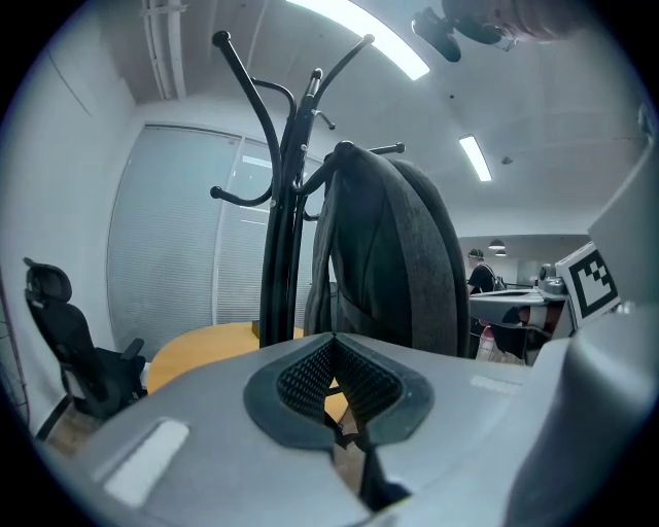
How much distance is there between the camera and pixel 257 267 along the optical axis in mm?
1279

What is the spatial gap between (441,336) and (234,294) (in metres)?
1.436

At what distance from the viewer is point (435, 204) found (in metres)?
0.114

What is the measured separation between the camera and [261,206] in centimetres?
126.4

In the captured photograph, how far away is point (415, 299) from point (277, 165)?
9.04 inches

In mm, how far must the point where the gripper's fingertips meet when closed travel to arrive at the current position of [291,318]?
119

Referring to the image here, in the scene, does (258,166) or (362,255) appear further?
(258,166)

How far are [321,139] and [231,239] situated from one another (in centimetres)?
146.3

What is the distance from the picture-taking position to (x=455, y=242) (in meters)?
0.109

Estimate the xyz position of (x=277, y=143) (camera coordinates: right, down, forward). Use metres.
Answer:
(-0.074, -0.162, 0.179)

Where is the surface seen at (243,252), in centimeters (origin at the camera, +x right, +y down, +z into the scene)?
(-74.4, -6.5, 121.5)

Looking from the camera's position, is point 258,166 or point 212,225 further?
point 258,166

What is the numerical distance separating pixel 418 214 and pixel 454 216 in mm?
4112

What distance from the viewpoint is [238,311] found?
3.938 ft

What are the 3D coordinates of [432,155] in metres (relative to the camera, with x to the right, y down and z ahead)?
(1.642, -1.689, 1.957)

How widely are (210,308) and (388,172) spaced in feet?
4.952

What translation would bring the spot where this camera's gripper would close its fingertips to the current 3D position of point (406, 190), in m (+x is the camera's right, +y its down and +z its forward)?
(0.054, -0.111, 0.005)

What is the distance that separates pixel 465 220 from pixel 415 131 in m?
2.332

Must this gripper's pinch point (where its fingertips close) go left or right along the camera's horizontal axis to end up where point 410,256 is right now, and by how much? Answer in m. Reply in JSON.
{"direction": "right", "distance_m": 0.053}

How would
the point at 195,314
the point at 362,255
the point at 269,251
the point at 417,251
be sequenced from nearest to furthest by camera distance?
the point at 417,251, the point at 362,255, the point at 269,251, the point at 195,314

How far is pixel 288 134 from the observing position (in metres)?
0.218

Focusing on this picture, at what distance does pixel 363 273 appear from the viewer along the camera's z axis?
13.3 cm

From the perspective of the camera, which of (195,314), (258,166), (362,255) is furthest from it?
(258,166)

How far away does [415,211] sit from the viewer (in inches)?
4.43

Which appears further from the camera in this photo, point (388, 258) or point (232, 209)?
point (232, 209)

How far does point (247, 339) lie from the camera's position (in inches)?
32.61

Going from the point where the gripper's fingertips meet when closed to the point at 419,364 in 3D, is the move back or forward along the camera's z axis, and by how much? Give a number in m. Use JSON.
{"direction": "back", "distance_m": 0.049}
